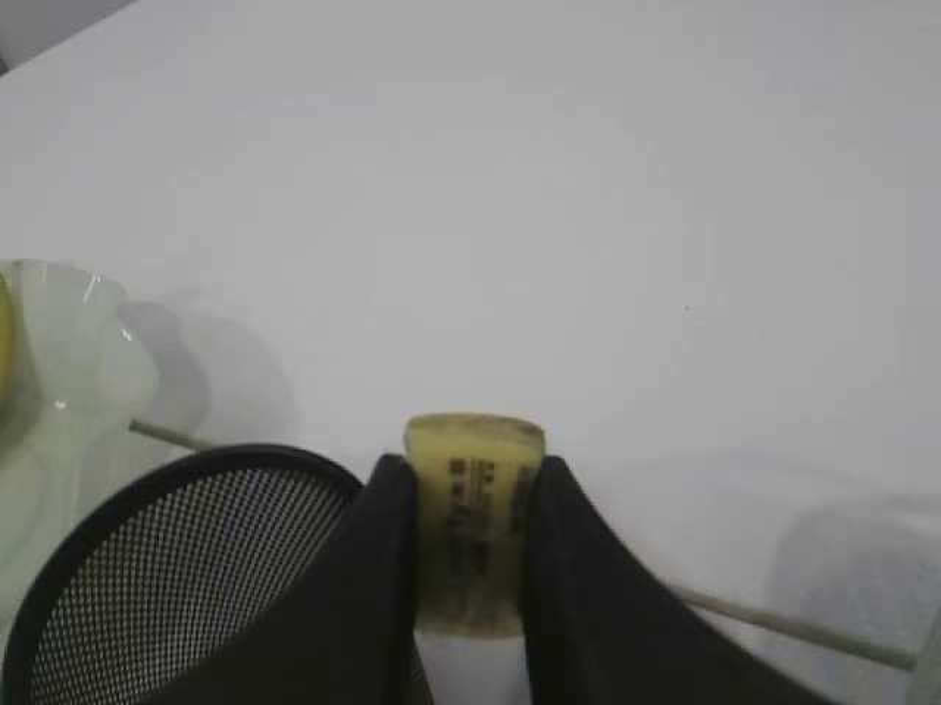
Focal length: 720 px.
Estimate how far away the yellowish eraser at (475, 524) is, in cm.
11.0
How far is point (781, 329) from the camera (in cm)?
33.2
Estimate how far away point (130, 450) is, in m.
0.31
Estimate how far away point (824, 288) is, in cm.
34.8
